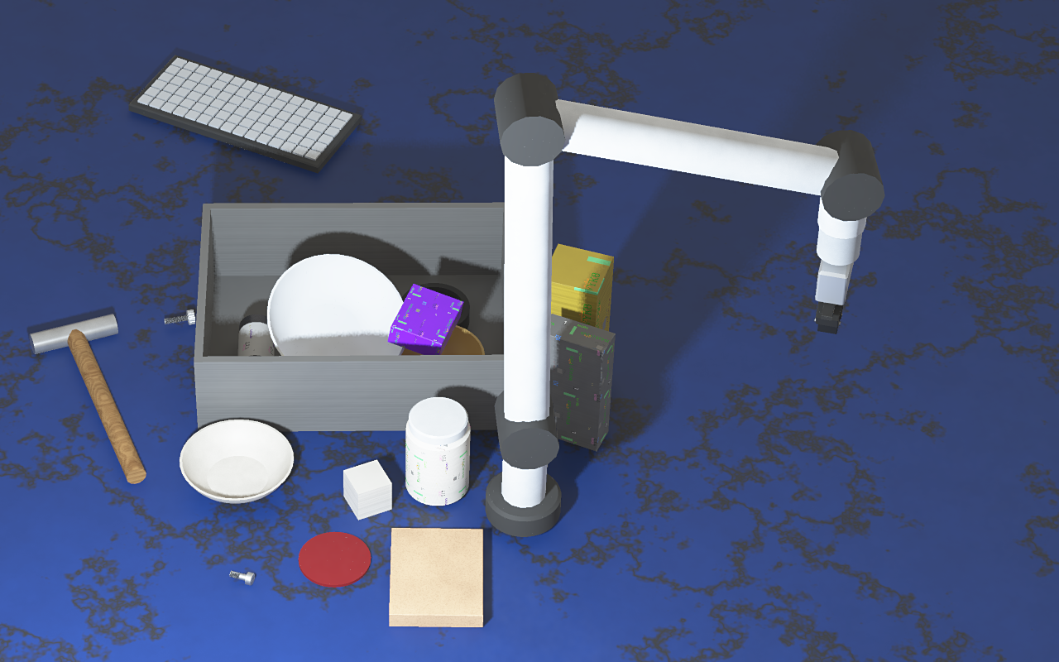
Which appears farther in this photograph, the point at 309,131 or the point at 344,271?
the point at 309,131

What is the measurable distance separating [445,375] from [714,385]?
369 millimetres

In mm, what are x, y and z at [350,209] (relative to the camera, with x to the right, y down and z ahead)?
(-233, -157, 3822)

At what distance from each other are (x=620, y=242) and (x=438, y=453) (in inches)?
22.26

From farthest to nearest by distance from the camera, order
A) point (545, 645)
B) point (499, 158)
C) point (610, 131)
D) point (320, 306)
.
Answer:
1. point (499, 158)
2. point (320, 306)
3. point (545, 645)
4. point (610, 131)

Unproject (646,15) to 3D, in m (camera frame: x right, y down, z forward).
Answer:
(0.173, -0.467, 4.350)

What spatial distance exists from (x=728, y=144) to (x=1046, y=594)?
0.73m

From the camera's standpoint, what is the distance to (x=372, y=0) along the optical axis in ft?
14.28

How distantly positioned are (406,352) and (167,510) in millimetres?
390

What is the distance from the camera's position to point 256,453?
3.64 m

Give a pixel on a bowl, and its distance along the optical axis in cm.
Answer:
(237, 461), 363.8 cm

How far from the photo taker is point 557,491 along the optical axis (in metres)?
3.58

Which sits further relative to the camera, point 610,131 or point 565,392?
point 565,392

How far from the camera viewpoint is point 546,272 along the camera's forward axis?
3308mm

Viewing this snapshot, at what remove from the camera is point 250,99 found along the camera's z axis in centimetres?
414.7

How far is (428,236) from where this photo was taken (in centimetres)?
385.9

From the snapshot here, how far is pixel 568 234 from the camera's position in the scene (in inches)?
156.69

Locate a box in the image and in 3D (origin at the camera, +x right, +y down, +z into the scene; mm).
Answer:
[436,578], at (-110, 292, 3483)

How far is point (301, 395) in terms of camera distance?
11.957 ft
